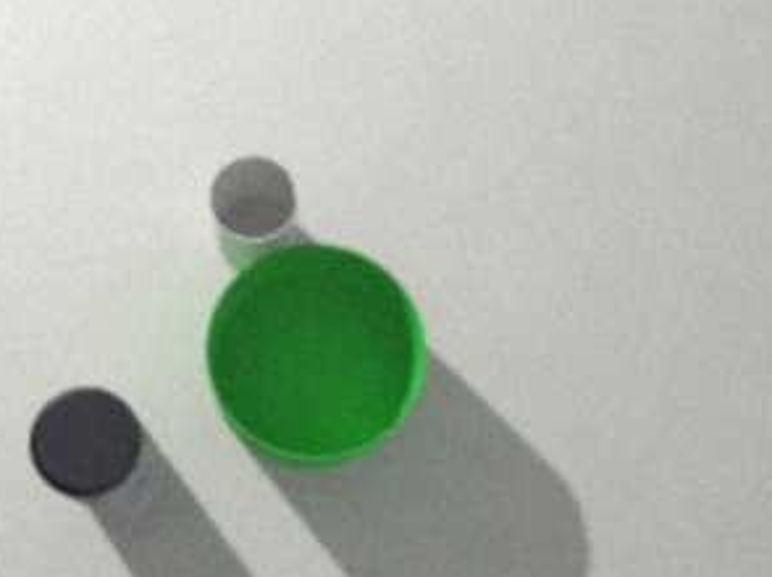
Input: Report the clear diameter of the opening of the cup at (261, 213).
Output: 5 centimetres.
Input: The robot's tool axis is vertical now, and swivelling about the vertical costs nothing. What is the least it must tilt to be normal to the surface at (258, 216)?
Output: 0 deg.
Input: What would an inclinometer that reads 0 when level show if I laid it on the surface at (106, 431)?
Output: 0 deg.
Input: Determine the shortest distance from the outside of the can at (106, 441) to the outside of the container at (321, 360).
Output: 4 centimetres.
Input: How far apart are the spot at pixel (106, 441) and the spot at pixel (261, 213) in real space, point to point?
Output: 22 centimetres.
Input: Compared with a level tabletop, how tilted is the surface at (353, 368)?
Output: 0 deg.
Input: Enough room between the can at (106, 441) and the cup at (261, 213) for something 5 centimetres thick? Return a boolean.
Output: True
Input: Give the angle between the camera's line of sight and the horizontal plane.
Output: 73 deg.
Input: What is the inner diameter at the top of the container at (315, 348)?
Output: 12 centimetres.
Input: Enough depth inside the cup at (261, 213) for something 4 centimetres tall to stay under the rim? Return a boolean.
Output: True
